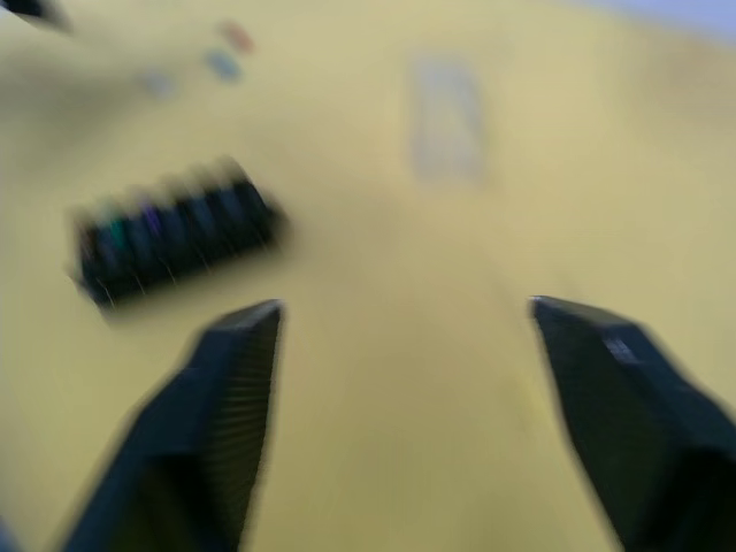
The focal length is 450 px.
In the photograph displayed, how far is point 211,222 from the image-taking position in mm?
218

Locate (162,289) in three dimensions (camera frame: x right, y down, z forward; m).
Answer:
(-0.101, 0.009, 0.220)

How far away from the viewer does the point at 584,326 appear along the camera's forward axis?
79mm

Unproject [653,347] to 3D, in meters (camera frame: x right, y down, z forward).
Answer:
(0.045, 0.012, 0.070)

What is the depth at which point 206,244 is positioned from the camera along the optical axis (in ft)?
0.70

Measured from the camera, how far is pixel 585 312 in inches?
3.35

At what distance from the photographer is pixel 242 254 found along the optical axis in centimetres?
22.7

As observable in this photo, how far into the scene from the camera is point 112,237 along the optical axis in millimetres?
212

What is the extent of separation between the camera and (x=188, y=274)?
0.724ft

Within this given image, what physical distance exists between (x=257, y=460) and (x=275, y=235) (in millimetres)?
160

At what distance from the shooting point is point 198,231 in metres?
0.21

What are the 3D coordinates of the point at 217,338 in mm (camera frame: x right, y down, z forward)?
(-25, 11, 76)

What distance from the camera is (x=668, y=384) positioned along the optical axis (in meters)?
0.07
